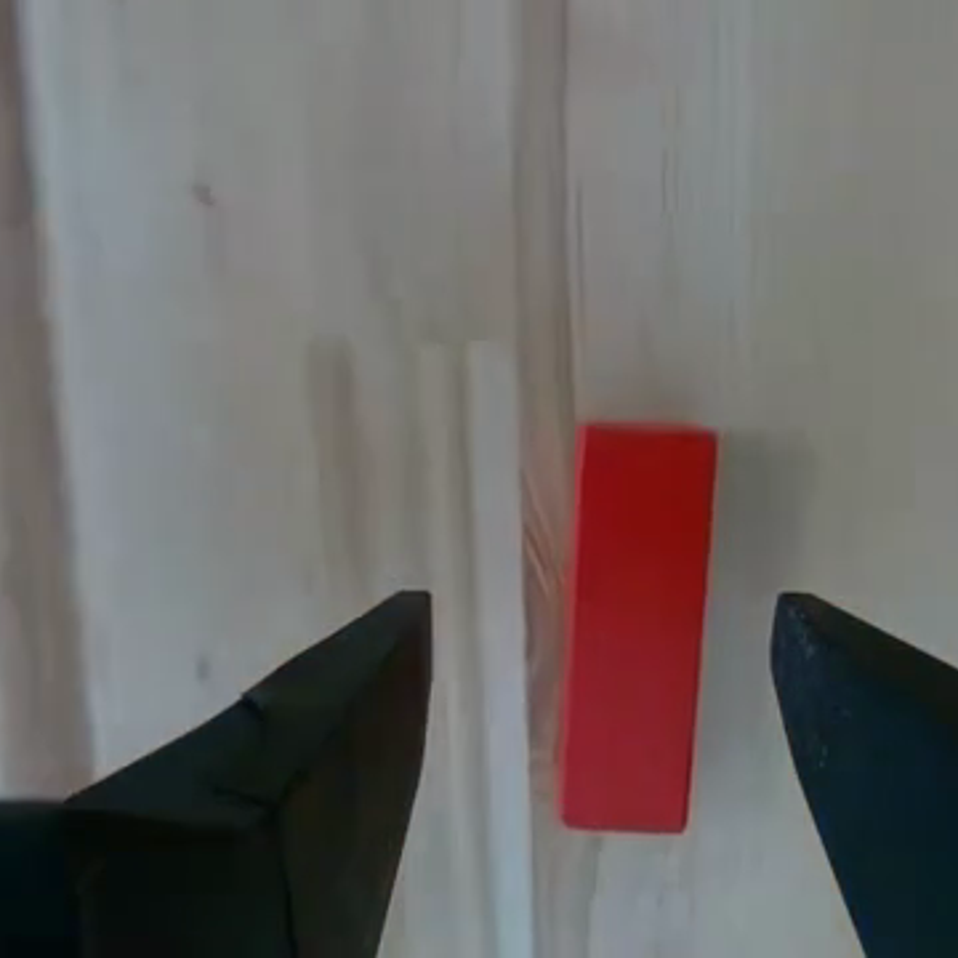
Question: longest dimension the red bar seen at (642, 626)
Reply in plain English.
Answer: I'd guess 2.7 inches.

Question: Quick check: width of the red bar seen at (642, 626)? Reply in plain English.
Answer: 0.9 inches

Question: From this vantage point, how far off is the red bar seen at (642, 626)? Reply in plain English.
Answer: 5.6 inches from the camera.

